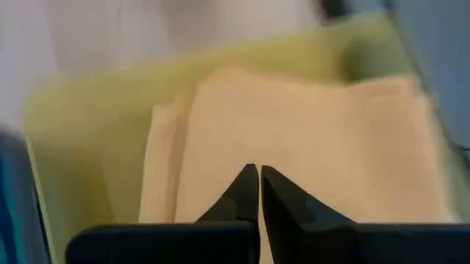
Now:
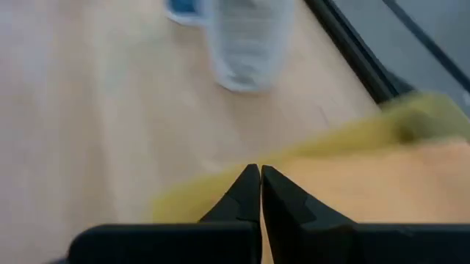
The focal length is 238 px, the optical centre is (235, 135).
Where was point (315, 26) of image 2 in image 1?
out of view
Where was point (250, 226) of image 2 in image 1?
on the gripper
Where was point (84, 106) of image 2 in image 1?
out of view
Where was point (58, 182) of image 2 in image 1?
out of view
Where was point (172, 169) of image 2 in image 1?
[84, 66]
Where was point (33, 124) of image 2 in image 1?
out of view
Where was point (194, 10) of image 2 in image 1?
out of view
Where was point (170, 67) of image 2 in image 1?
out of view
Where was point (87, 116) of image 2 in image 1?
out of view
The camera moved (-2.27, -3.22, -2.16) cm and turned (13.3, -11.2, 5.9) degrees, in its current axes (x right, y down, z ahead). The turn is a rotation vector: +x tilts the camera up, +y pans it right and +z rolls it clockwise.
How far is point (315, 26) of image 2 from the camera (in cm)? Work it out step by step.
In image 1: out of view, so can't triangulate
Depth by eye ≈ 31.5 cm
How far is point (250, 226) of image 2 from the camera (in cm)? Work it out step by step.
In image 1: it moves with the camera, so can't triangulate
Depth by eye ≈ 3.5 cm
